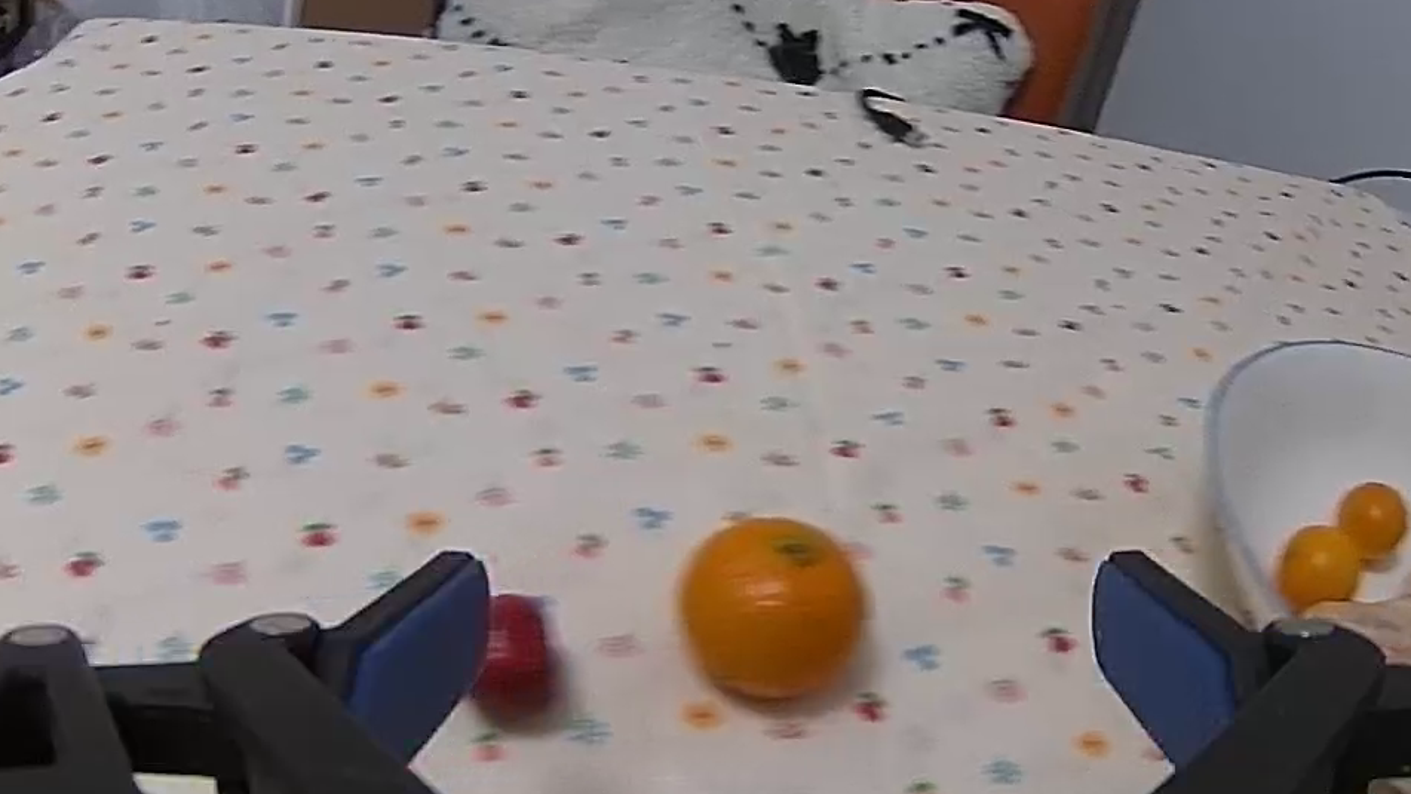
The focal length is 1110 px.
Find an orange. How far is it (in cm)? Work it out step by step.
Location: (772, 607)
Edges: (677, 611), (867, 611)
Span in the image = 867 - 677 = 190 px
Physical span ≈ 3.9 cm
Depth = focal length × physical span / span in the image = 1110 × 3.9 / 190 = 22.8 cm
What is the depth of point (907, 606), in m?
0.259
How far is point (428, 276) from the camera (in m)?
0.328
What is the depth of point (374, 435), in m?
0.264
